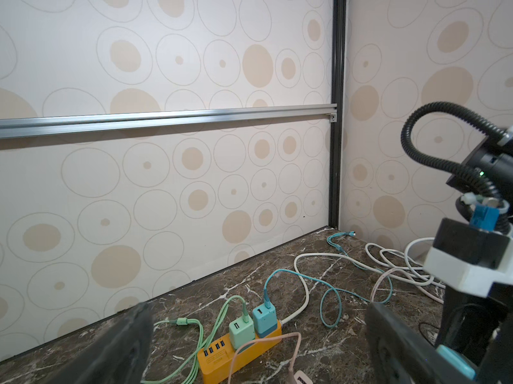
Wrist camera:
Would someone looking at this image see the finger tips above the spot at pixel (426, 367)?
yes
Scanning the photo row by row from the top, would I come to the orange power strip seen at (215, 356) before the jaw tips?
no
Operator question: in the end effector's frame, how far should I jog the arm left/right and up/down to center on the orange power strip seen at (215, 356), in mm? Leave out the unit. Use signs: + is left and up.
[+72, -316]
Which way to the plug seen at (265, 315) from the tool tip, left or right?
right
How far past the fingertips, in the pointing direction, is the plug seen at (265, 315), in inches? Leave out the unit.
7.6
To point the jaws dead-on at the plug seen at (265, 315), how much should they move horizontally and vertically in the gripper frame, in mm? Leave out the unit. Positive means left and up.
[-15, -271]
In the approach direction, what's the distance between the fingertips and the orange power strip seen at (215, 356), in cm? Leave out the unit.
15.2
